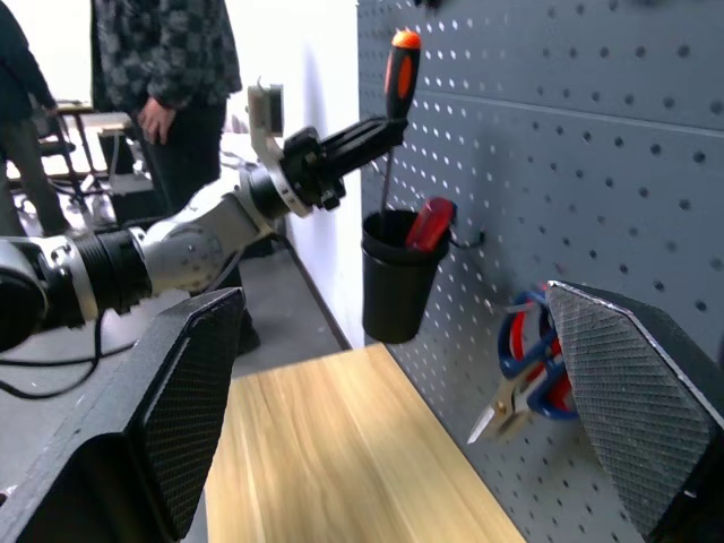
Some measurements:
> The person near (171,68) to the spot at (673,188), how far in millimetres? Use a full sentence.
From the person near (171,68) to the spot at (673,188) it is 1103mm.
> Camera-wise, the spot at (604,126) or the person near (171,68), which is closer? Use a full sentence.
Of the spot at (604,126) and the person near (171,68), the camera is closer to the spot at (604,126).
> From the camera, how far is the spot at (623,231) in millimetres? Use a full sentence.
The camera sees the spot at (623,231) at a depth of 272mm.
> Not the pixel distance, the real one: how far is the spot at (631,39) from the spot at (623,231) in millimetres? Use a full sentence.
Taking depth into account, the spot at (631,39) and the spot at (623,231) are 108mm apart.
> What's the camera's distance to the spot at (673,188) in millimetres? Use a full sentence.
The spot at (673,188) sits 237mm from the camera.
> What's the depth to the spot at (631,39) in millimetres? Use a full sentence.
The spot at (631,39) lies at roughly 241mm from the camera.
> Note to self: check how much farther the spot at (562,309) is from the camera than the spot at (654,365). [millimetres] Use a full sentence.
The front-to-back separation from the spot at (654,365) back to the spot at (562,309) is 32mm.
